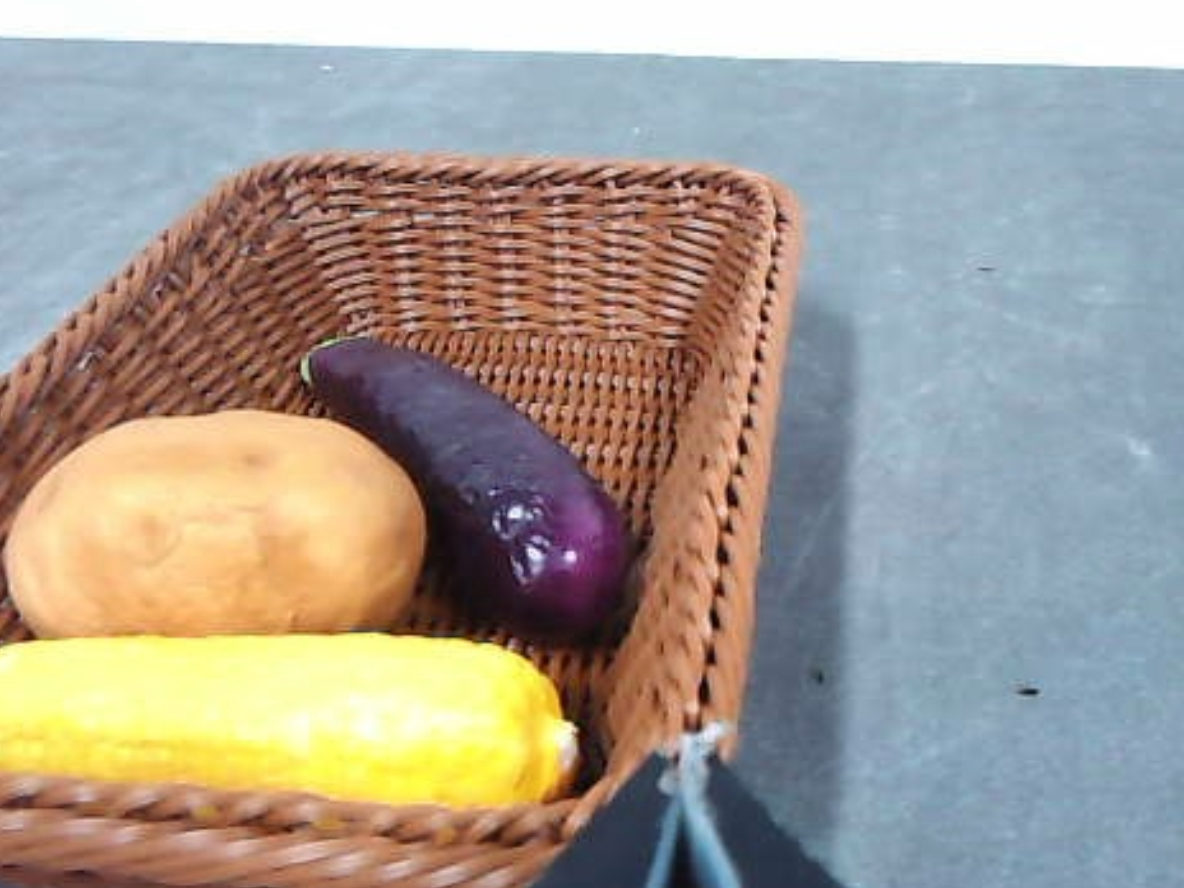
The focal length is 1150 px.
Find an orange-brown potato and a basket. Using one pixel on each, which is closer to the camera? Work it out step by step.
Orange-brown potato: pixel (213, 524), depth ≈ 23.6 cm
Basket: pixel (715, 407), depth ≈ 30.0 cm
Comparison: 23.6 < 30.0
Answer: orange-brown potato
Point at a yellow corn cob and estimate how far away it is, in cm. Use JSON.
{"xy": [256, 715], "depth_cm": 21.4}
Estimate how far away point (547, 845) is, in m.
0.17
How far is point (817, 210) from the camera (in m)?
0.51
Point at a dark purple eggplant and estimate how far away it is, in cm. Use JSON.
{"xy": [475, 481], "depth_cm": 27.4}
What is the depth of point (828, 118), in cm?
60.6
